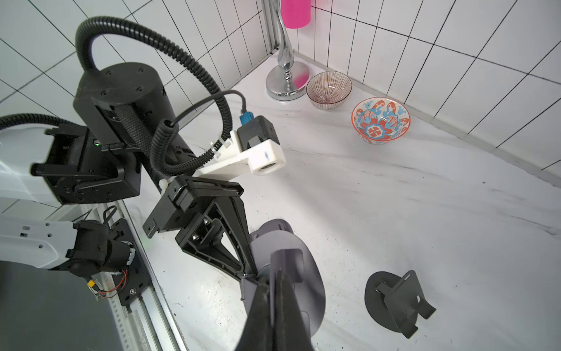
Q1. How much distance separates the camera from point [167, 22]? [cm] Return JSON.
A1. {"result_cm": 53.0}

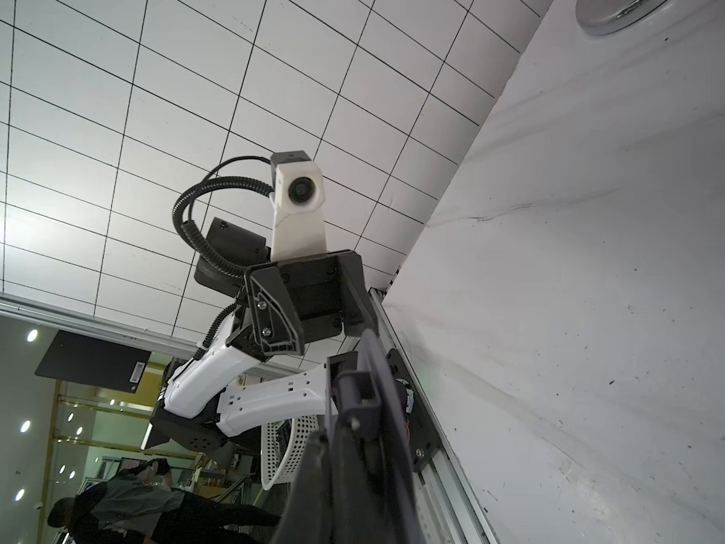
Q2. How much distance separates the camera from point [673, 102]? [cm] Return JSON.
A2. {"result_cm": 34.6}

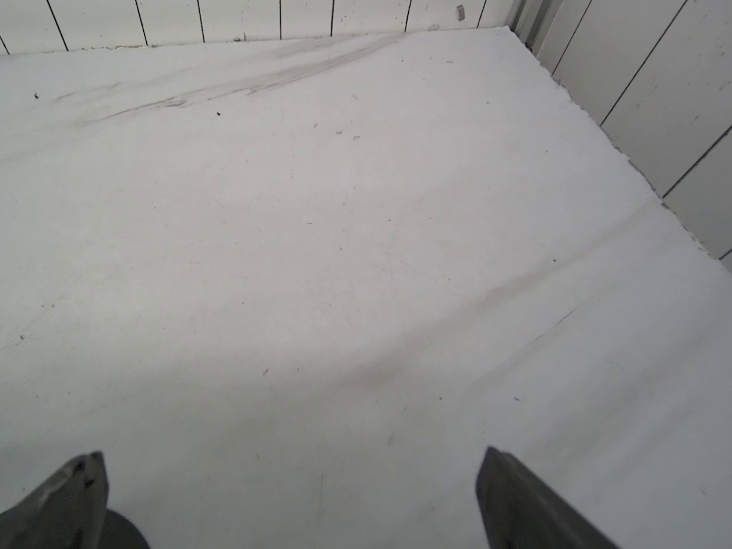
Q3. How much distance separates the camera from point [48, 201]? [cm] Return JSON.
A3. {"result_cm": 20.4}

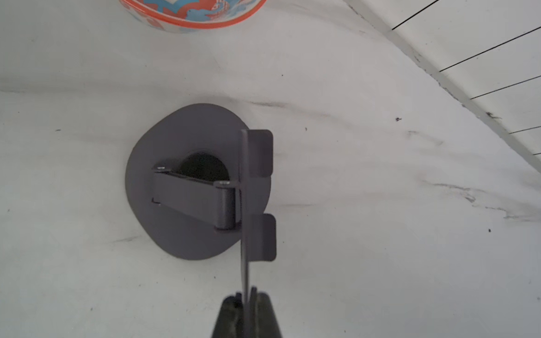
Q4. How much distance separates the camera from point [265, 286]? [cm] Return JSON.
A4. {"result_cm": 21.0}

